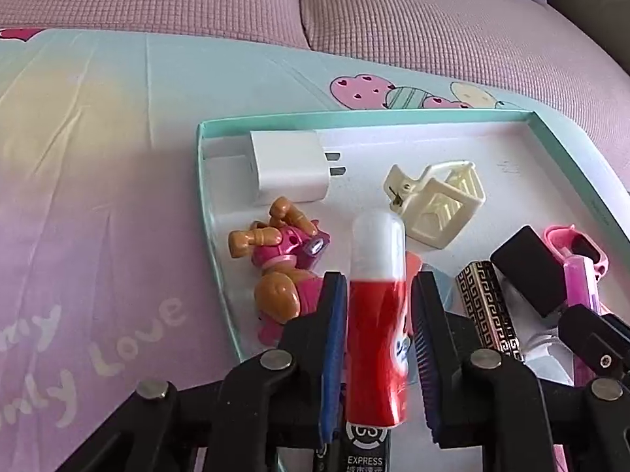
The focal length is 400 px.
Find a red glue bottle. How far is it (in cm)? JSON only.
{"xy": [377, 299], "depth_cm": 11.2}
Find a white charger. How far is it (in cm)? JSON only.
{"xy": [290, 160], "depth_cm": 21.9}
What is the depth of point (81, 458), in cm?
4.4
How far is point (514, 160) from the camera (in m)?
0.336
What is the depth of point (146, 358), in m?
0.150
